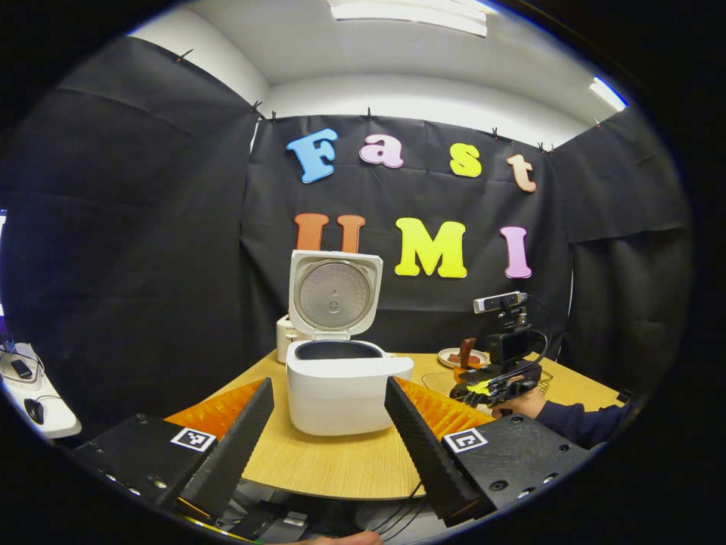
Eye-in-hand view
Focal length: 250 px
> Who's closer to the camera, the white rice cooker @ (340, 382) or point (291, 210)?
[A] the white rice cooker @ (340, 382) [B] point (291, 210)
A
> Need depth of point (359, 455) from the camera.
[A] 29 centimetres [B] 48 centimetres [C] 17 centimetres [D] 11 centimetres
A
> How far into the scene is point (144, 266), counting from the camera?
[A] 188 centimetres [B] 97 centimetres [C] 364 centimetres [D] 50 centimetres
D
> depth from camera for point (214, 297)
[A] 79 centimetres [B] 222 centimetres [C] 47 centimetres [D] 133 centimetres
A
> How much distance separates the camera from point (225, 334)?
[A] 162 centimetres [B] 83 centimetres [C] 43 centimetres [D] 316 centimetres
B
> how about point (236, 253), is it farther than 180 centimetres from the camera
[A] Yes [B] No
B
